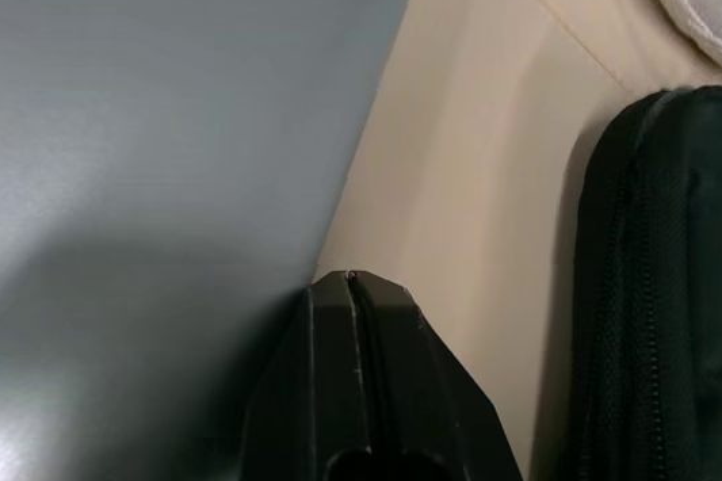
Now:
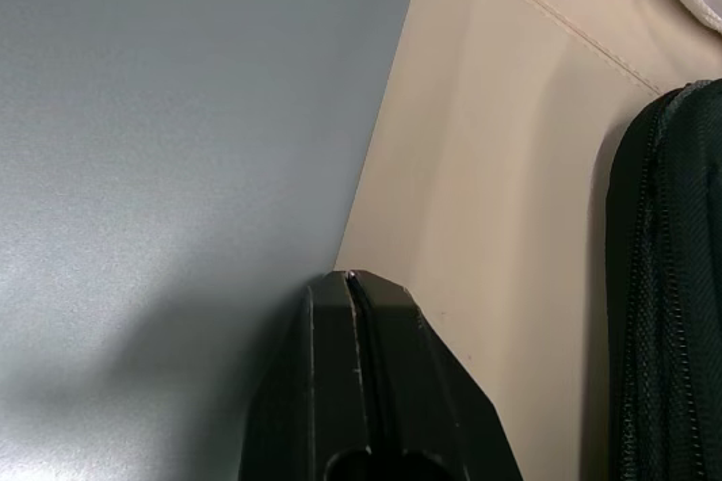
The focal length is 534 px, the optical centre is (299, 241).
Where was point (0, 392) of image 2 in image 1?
out of view
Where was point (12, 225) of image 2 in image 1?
out of view
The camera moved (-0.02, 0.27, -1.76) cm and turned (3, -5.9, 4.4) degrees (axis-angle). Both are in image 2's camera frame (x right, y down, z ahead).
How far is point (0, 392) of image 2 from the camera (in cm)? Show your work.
Match in image 1: out of view, so can't triangulate
Estimated depth ~ 7.6 cm
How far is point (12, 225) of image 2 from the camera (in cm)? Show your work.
Match in image 1: out of view, so can't triangulate
Estimated depth ~ 8.2 cm
